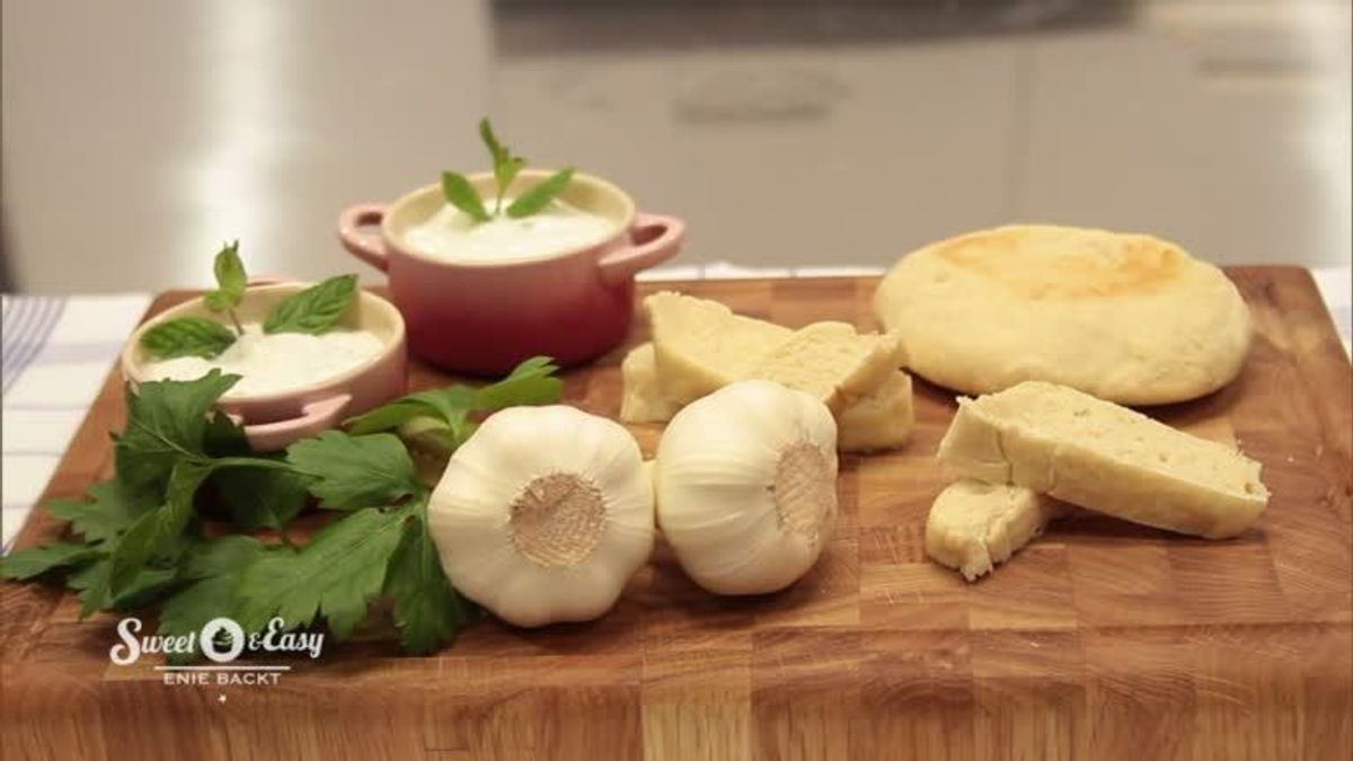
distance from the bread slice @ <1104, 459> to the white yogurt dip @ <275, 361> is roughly 27.7 centimetres
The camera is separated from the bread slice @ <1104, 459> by 87.5 centimetres.
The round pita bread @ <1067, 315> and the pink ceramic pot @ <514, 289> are 19.3 centimetres apart.
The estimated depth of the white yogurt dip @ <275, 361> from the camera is 93.0 centimetres.
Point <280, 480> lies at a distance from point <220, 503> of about 2.6 centimetres.
